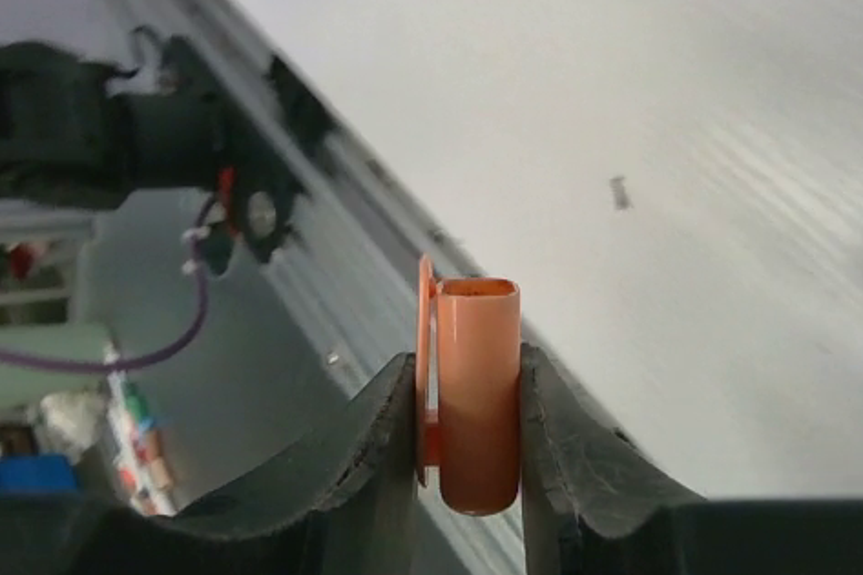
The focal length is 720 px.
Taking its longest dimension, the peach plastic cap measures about 4.1 centimetres.
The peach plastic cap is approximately 1.9 centimetres in width.
